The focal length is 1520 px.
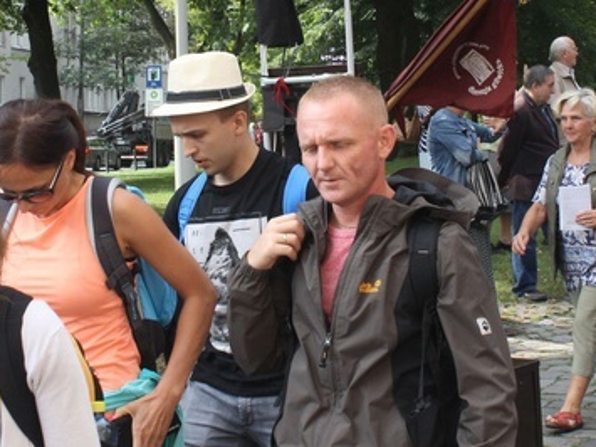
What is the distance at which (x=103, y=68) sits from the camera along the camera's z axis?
262ft

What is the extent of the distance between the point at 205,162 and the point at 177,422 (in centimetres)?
83

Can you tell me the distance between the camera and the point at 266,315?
3.66 m

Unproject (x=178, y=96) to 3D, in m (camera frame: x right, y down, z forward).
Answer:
(-0.36, -0.39, 4.64)

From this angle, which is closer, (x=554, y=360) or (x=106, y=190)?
(x=106, y=190)

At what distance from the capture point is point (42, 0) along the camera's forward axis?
31.5 meters

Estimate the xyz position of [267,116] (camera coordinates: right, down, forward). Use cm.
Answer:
(-19, -68, 973)

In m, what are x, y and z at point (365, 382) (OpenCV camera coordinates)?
(0.15, 0.35, 3.40)

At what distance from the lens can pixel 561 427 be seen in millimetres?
8285

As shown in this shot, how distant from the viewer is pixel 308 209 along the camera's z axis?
3.61m

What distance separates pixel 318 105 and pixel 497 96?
6.25m

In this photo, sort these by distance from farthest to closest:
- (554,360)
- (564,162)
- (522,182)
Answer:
(522,182) > (554,360) > (564,162)

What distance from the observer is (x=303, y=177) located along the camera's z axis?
15.3ft

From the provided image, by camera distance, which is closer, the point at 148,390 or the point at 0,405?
the point at 0,405

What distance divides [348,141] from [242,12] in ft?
142

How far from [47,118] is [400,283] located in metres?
1.24

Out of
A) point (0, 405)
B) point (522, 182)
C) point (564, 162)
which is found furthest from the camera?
point (522, 182)

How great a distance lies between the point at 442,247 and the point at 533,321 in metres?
8.50

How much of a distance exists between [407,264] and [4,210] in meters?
1.48

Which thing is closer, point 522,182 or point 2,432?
point 2,432

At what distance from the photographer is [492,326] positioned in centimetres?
337

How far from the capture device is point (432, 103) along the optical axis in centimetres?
954

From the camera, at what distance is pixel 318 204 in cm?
362
